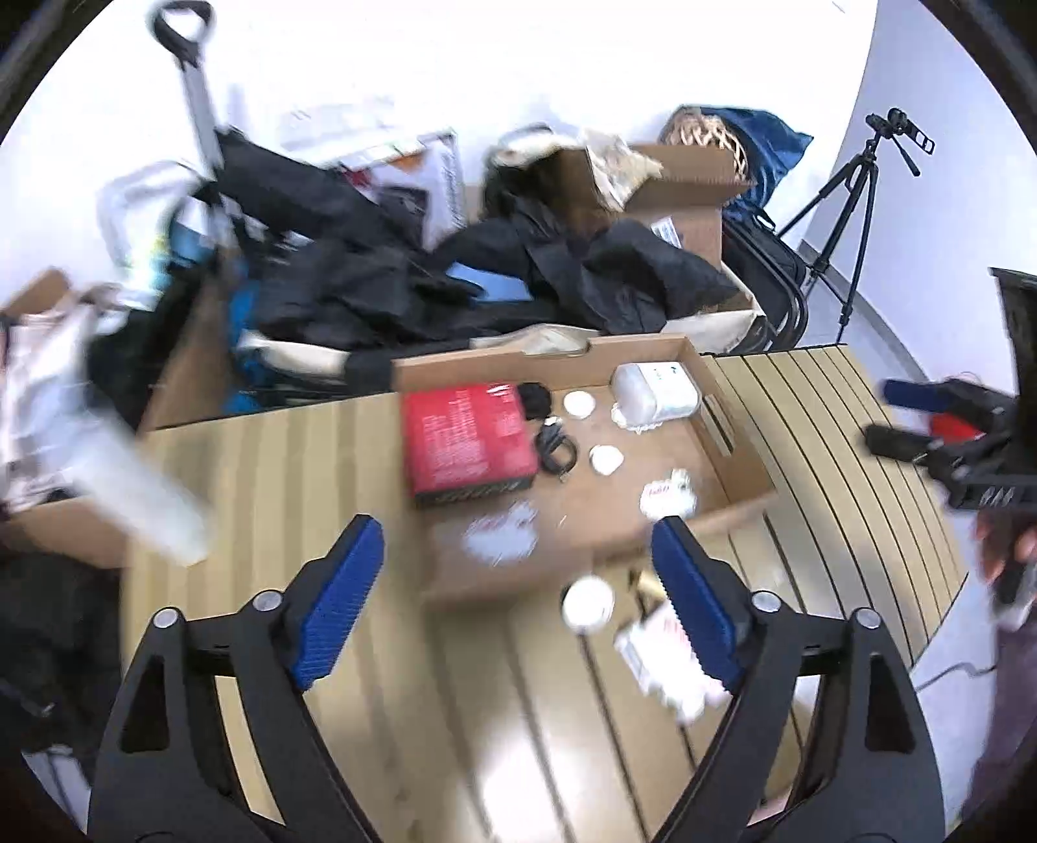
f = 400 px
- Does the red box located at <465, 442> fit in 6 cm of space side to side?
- no
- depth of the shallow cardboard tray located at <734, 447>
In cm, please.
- 35.0 cm
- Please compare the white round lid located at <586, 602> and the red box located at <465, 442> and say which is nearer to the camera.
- the white round lid
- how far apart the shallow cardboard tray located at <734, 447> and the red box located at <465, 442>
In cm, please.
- 25.8 cm
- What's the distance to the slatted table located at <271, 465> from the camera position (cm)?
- 34.9 cm
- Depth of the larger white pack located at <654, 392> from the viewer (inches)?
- 15.0 in
